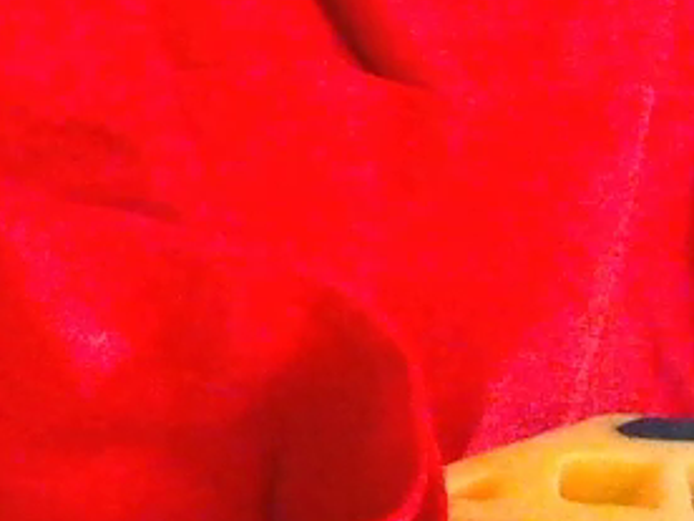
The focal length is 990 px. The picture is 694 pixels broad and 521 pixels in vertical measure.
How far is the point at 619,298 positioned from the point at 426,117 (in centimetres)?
6.2

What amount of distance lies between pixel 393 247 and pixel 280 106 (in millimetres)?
26

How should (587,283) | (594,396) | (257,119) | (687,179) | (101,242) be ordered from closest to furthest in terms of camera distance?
(101,242), (257,119), (587,283), (594,396), (687,179)

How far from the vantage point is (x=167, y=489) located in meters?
0.100

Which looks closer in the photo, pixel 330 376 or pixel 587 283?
pixel 330 376

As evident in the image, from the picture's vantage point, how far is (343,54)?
0.130 m

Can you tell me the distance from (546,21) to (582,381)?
0.054m

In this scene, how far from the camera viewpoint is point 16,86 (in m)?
0.094

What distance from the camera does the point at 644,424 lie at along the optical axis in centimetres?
12.2

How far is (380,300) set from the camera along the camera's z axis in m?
0.130

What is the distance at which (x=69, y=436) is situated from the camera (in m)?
0.095

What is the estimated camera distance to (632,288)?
0.182 metres

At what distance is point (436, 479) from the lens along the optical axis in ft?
0.317

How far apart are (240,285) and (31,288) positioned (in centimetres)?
2.1

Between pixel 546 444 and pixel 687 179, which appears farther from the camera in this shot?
pixel 687 179

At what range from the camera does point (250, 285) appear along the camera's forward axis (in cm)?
10.0

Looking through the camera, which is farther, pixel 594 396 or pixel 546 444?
pixel 594 396

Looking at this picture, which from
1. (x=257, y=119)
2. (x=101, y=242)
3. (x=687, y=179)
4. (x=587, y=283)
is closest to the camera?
(x=101, y=242)

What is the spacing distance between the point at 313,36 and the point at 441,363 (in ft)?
0.151

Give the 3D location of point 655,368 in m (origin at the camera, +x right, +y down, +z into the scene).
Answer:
(0.055, 0.020, 0.186)

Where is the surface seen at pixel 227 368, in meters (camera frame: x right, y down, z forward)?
(-0.012, 0.011, 0.101)

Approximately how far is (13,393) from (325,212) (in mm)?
46

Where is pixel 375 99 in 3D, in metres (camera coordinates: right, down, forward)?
(0.003, -0.021, 0.130)
